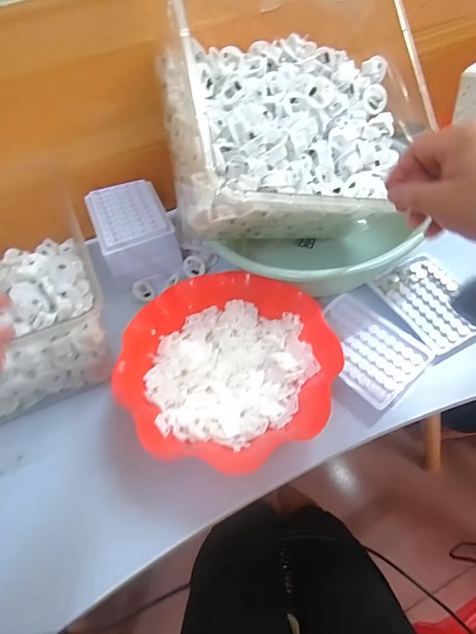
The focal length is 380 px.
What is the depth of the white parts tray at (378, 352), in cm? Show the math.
Endpoints: (323, 311), (411, 385)
Actual size: about 13.3 cm
Apparent size = sqrt((411 - 323)^2 + (385 - 311)^2) = 115 px
Distance = focal length * actual size / apparent size = 380 * 13.3 / 115 = 43.9 cm
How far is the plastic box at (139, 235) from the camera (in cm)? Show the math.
Endpoints: (120, 184), (154, 287)
Actual size: about 15.6 cm
Apparent size = sqrt((154 - 120)^2 + (287 - 184)^2) = 108 px
Distance = focal length * actual size / apparent size = 380 * 15.6 / 108 = 54.9 cm
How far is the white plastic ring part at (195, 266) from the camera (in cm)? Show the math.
Endpoints: (182, 266), (206, 266)
Actual size: about 3.4 cm
Apparent size = 206 - 182 = 24 px
Distance = focal length * actual size / apparent size = 380 * 3.4 / 24 = 53.8 cm
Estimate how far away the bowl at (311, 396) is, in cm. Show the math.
Endpoints: (112, 372), (340, 372)
Actual size: about 24.9 cm
Apparent size = 340 - 112 = 228 px
Distance = focal length * actual size / apparent size = 380 * 24.9 / 228 = 41.5 cm
